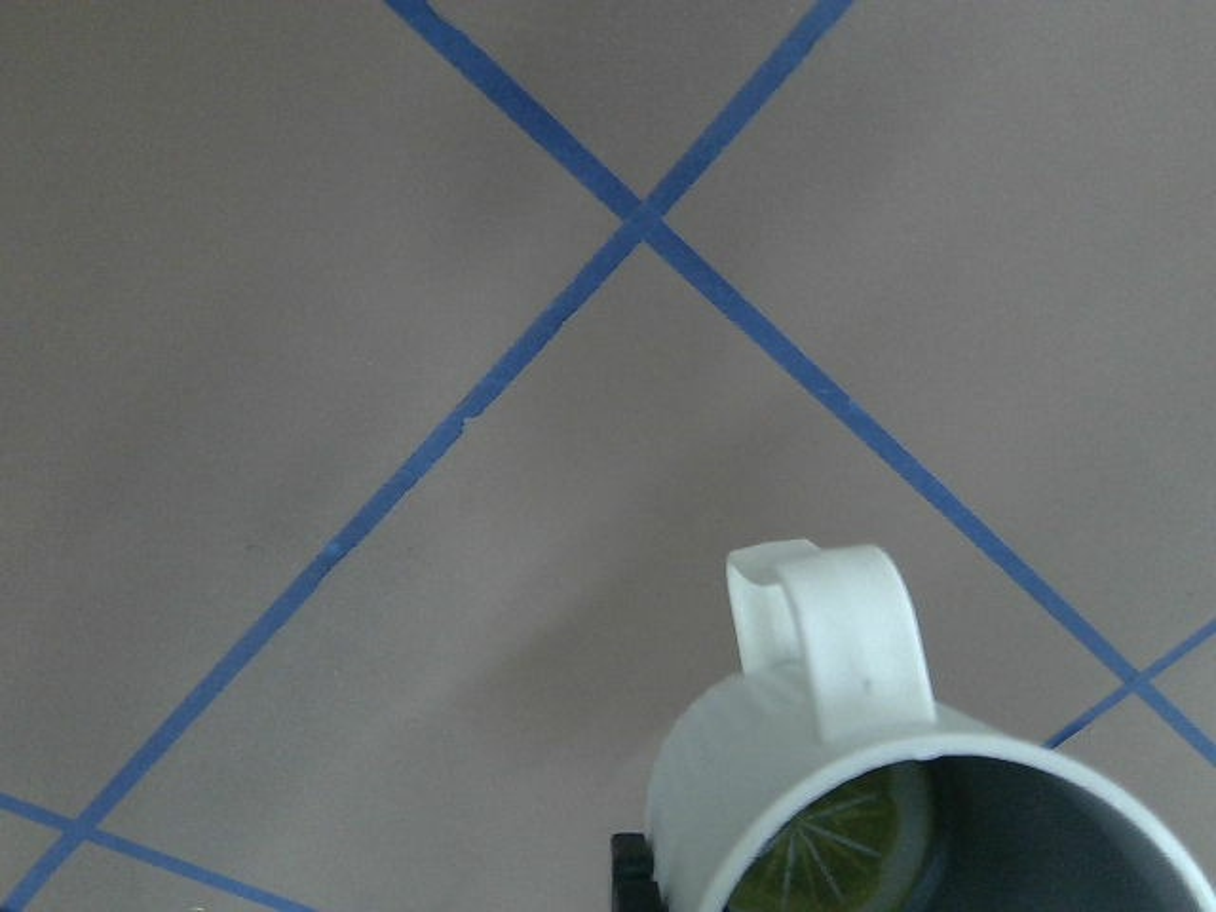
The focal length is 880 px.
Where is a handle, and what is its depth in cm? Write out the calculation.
Location: (833, 612)
Edge pixels: (813, 546), (847, 733)
Span in pixels = √((847 - 813)² + (733 - 546)²) = 190 px
True span ≈ 3.7 cm
Depth = focal length × true span / span in pixels = 880 × 3.7 / 190 = 17.1 cm
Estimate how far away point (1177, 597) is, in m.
0.46
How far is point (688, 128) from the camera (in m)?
0.30
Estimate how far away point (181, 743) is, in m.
0.41
